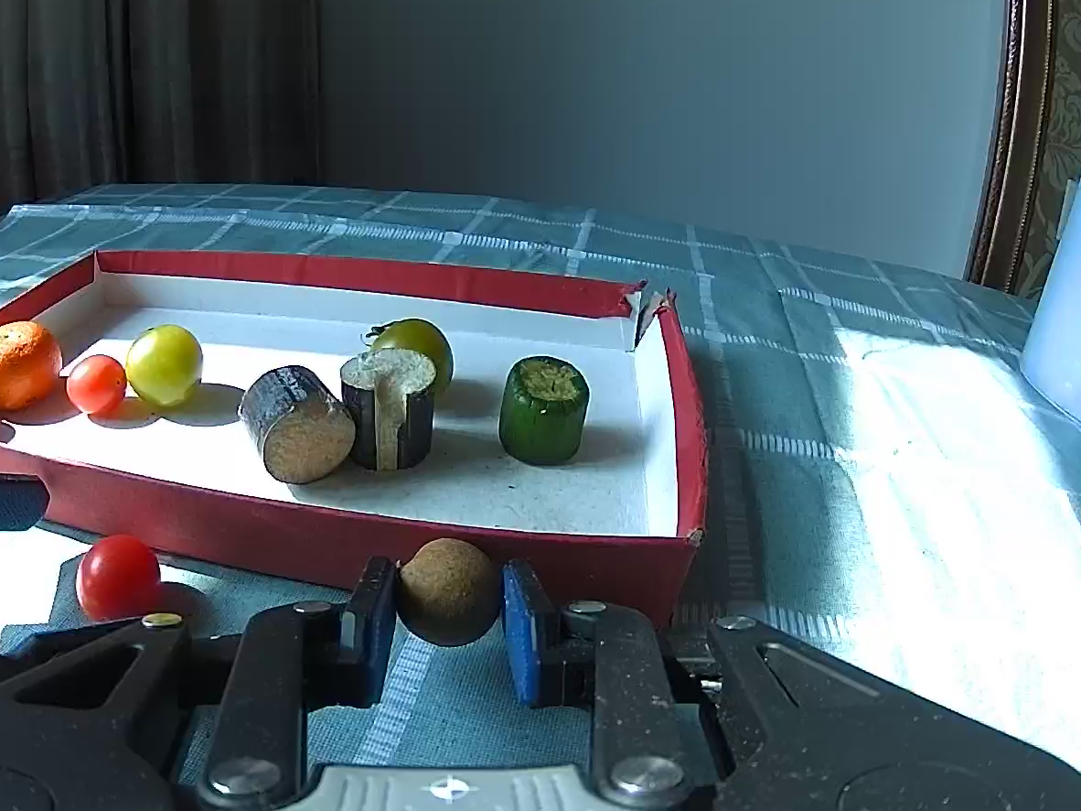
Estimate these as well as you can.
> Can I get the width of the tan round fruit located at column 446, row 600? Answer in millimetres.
22 millimetres.
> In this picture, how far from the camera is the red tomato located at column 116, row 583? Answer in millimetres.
170 millimetres.
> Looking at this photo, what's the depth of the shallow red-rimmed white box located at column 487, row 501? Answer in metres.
0.236 metres.
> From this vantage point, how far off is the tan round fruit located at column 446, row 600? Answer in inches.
5.2 inches.
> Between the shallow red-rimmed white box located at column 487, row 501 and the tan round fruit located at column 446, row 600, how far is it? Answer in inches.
4.1 inches.
